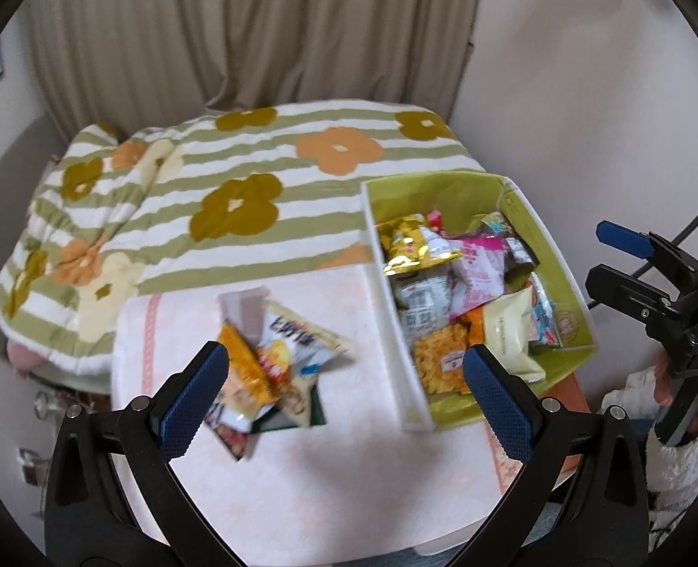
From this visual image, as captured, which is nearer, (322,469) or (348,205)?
(322,469)

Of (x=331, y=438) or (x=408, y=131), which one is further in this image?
(x=408, y=131)

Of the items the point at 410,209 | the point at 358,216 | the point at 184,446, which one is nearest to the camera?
the point at 184,446

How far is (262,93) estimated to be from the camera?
3.342ft

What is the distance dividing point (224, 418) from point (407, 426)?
0.21 metres

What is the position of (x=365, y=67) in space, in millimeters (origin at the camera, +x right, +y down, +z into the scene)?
(82, -1003, 1009)

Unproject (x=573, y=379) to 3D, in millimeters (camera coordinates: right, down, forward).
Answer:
(349, 156, 309)

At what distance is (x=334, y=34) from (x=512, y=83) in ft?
2.51

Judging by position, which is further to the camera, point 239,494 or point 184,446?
point 239,494

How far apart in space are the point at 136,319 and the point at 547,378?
1.881 feet

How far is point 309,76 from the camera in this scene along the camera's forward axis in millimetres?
1000

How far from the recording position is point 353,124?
0.94 m

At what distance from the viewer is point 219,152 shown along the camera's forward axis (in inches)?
32.89

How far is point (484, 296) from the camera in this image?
0.979 ft

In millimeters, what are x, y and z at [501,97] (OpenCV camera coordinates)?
(626, -742, 812)

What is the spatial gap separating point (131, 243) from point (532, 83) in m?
1.43

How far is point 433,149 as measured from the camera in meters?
0.89

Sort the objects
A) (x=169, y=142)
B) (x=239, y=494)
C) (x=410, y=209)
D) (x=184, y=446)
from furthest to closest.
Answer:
(x=169, y=142) > (x=410, y=209) > (x=239, y=494) > (x=184, y=446)

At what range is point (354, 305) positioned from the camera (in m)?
0.40

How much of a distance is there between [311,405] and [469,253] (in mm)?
271

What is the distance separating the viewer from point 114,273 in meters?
0.56

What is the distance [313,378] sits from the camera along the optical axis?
0.32 meters

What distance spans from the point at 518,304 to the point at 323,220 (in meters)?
0.54
